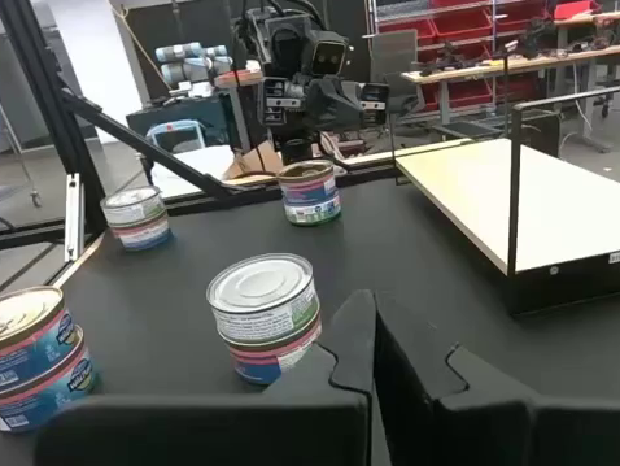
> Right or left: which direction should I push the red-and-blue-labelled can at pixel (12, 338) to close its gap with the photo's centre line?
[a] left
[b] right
[b] right
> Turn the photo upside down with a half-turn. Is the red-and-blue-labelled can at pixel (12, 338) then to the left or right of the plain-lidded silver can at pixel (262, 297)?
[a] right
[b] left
[a] right
